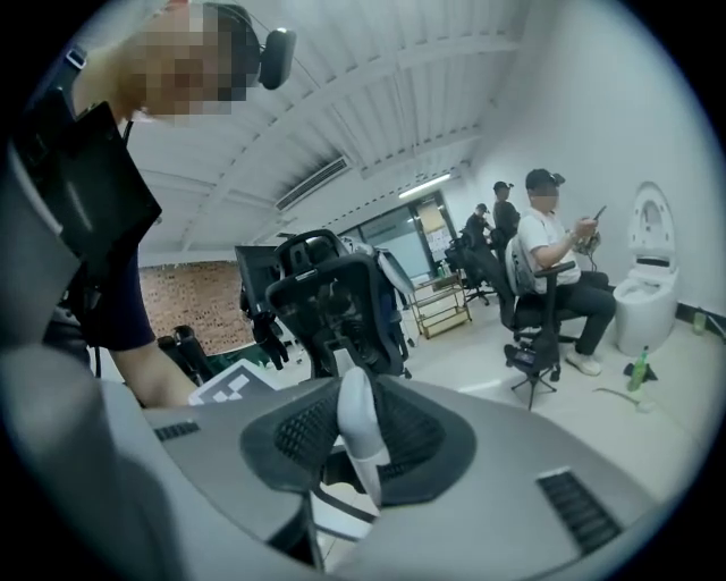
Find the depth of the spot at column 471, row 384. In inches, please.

40.4

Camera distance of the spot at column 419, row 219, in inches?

160.3

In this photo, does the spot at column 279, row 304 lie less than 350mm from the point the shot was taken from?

no

